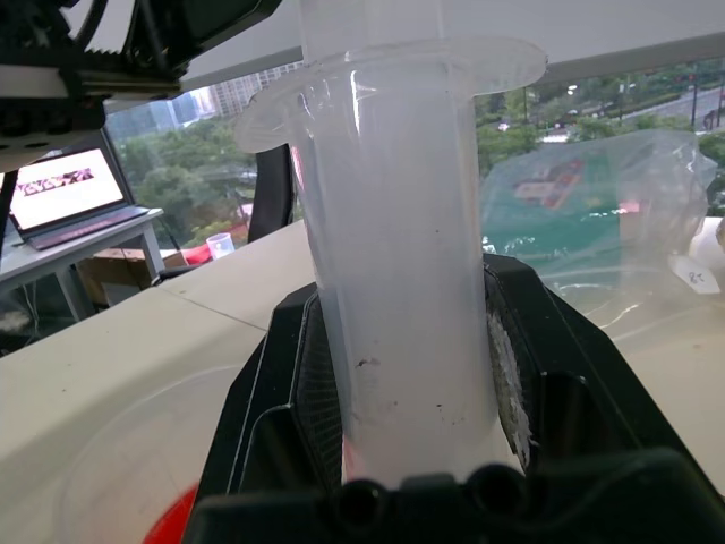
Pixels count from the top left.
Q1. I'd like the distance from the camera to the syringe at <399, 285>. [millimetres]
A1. 77 mm

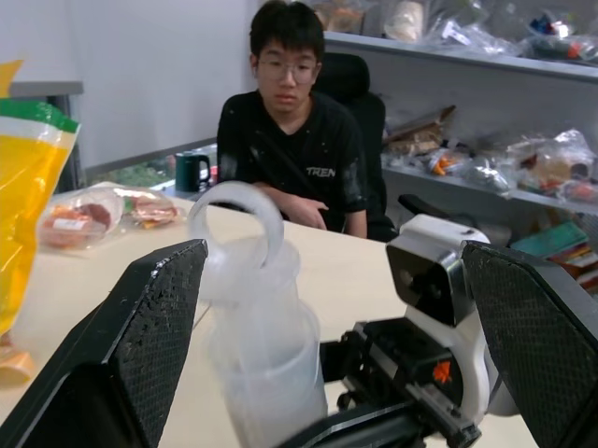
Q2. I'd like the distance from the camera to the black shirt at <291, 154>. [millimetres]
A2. 983 mm

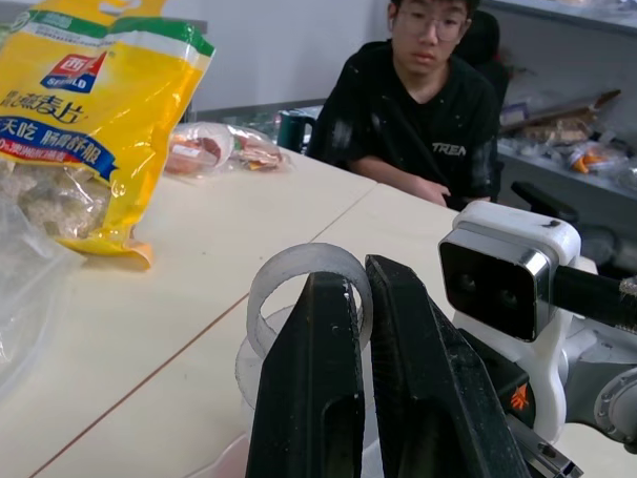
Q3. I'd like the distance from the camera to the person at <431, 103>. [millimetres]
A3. 978 mm

